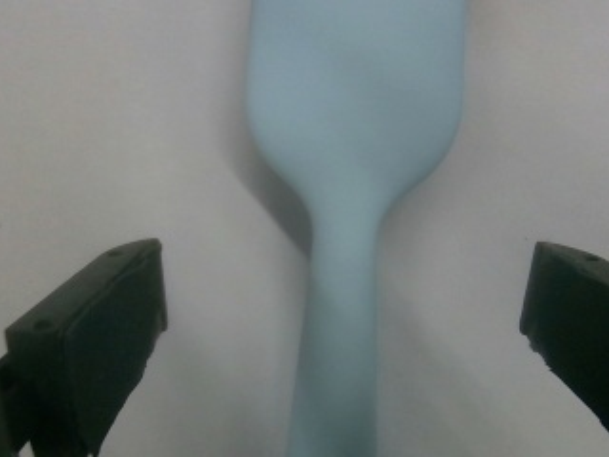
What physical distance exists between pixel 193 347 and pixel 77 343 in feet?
0.305

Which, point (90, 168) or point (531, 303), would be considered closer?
point (531, 303)

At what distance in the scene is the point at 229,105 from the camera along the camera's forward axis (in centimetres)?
16.8

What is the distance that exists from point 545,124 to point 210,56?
5.51 inches

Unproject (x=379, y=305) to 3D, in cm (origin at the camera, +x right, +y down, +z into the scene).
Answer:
(2.8, 2.8, 15.3)

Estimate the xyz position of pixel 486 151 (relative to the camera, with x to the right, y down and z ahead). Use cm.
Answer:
(7.2, -3.1, 16.4)

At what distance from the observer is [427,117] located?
127mm

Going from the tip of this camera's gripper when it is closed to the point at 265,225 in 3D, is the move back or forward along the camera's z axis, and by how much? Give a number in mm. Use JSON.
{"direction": "forward", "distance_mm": 46}

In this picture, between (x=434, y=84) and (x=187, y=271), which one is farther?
(x=187, y=271)

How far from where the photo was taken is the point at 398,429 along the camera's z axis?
0.475 feet

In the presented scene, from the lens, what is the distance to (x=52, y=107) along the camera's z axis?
0.167 metres

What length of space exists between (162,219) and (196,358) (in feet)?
0.176

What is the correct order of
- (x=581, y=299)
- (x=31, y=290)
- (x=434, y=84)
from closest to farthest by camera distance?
(x=581, y=299) → (x=434, y=84) → (x=31, y=290)

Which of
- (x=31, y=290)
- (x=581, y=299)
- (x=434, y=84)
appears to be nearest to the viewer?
(x=581, y=299)

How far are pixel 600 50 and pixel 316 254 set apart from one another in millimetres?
155

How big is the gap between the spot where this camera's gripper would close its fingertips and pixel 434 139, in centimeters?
4.9

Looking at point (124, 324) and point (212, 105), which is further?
point (212, 105)

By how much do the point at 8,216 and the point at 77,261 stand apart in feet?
0.110

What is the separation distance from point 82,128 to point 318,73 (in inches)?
3.97

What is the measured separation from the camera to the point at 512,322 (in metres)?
0.152

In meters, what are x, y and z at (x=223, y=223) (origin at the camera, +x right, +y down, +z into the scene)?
(-0.031, -0.002, 0.159)

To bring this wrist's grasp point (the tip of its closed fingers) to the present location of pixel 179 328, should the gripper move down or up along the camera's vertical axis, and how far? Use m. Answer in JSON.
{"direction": "down", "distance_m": 0.030}

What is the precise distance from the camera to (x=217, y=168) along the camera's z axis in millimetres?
163

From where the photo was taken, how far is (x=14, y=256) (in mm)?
156

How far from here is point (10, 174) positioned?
162 millimetres

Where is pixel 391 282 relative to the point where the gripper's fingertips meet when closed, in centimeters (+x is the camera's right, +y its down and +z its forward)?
(2.4, 1.4, 4.2)

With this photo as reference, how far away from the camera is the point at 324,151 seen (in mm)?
127
